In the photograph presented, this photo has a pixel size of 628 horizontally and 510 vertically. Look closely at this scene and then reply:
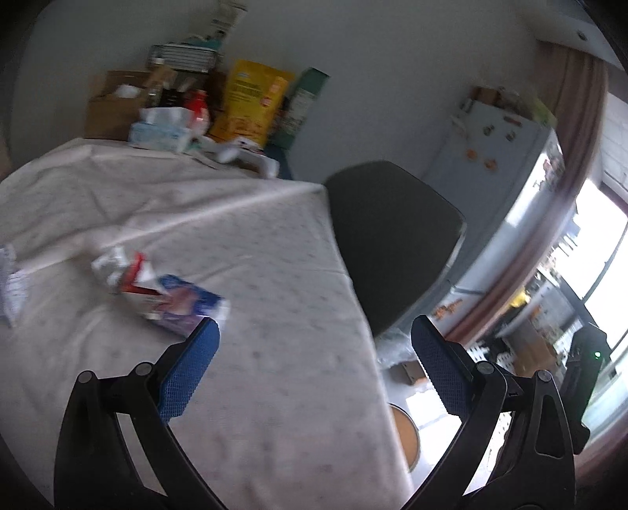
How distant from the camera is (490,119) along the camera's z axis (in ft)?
2.566

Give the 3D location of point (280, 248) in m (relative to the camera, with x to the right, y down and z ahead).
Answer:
(-0.049, -0.004, 0.353)

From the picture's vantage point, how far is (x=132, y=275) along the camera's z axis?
6.79 inches

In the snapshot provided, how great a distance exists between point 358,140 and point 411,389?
132.4cm

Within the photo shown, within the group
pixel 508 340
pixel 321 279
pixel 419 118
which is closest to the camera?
pixel 321 279

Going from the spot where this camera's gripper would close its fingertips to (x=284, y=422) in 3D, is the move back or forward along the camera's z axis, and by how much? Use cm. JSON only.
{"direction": "forward", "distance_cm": 3.0}

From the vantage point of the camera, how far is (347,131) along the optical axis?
3.179ft

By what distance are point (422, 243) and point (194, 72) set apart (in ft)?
3.056

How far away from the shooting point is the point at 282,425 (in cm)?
15.7

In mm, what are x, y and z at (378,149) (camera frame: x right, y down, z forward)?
(306, -482, 1045)

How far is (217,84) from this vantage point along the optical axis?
69.0cm

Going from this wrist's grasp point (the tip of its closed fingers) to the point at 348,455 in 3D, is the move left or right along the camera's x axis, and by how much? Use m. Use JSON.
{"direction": "right", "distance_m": 0.030}

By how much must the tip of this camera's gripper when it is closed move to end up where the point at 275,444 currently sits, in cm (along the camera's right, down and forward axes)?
(-3.0, 11.5, 1.1)

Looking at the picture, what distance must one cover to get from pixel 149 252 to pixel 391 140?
1.104 metres

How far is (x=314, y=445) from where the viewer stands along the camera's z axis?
0.151 m

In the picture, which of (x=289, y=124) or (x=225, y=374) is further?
(x=289, y=124)

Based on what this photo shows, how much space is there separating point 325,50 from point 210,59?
0.455 metres

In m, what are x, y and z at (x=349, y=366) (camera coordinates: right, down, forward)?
(0.038, 0.123, 0.235)

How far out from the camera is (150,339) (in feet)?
0.533

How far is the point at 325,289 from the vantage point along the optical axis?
12.73 inches

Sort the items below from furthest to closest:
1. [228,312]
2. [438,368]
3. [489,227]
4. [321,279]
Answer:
[489,227], [321,279], [228,312], [438,368]

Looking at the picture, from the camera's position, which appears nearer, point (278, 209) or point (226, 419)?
point (226, 419)

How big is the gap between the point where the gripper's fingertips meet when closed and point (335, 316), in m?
0.168

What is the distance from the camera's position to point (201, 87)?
2.248 feet

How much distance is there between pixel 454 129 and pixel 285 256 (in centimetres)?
117.0

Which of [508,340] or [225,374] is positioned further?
[508,340]

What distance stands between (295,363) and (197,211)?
0.810 feet
